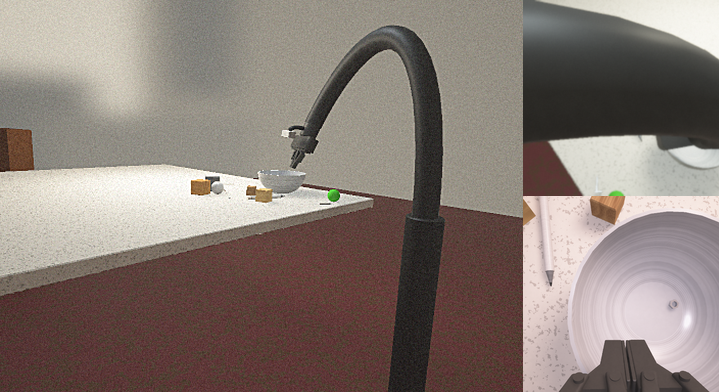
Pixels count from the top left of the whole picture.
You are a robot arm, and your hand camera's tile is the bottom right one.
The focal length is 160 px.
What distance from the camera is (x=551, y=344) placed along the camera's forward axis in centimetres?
18.1

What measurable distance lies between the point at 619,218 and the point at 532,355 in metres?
0.192

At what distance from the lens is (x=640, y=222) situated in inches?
5.48

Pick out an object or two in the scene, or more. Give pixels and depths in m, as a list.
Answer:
- pen (546,237): 0.180 m
- nut (676,303): 0.192 m
- bowl (656,275): 0.194 m
- cube (607,207): 0.171 m

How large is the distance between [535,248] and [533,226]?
0.092ft

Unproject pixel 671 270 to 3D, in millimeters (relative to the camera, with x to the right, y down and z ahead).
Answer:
(58, -27, 191)

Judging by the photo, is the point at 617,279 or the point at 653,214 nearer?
the point at 653,214

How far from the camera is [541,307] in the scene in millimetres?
183

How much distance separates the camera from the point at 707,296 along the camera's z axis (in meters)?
0.186

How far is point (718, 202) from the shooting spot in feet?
0.712

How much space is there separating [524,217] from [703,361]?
0.824ft

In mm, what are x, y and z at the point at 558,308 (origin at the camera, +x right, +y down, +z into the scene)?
(-72, 17, 185)

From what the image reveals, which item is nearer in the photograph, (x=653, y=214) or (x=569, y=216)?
(x=653, y=214)

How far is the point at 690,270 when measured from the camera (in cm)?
18.6

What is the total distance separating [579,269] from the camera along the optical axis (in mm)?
122

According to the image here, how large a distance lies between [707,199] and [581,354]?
240 mm

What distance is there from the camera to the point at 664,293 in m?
0.195
